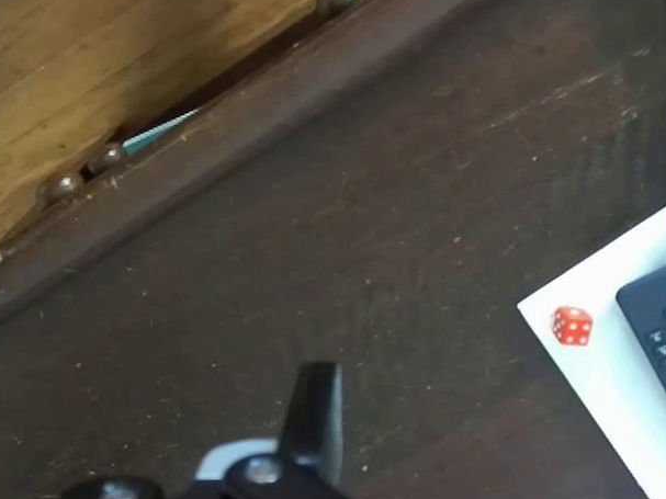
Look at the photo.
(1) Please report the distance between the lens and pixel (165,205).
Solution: Roughly 14.7 inches from the viewpoint.
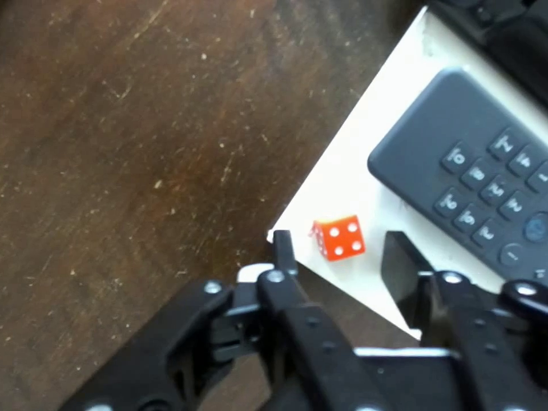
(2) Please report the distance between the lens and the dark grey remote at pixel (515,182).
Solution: Roughly 5.9 inches from the viewpoint.
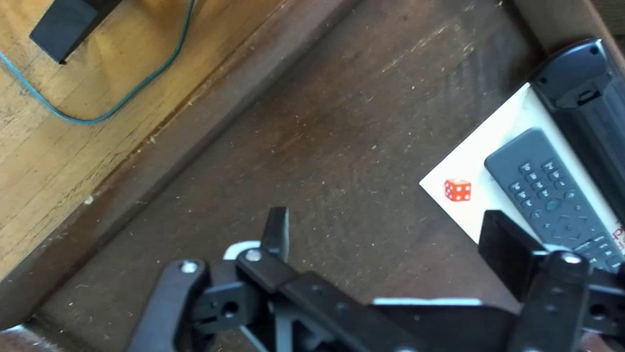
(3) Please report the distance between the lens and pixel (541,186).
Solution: Roughly 10.6 inches from the viewpoint.
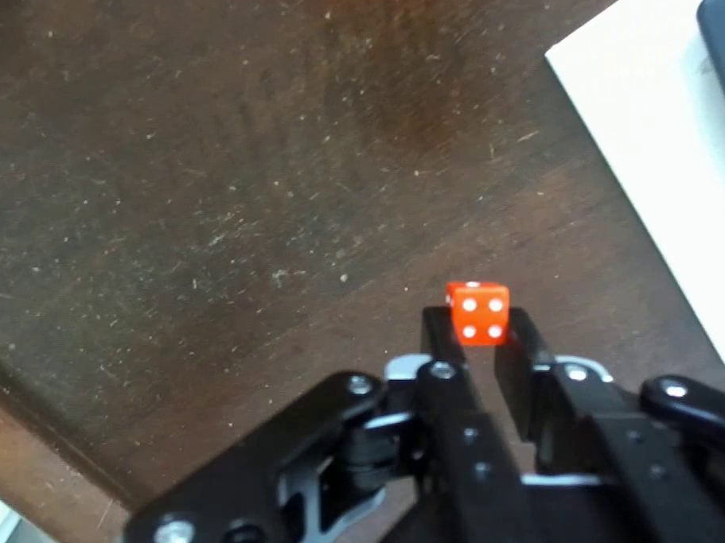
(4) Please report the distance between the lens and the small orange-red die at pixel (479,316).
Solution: Roughly 6.3 inches from the viewpoint.
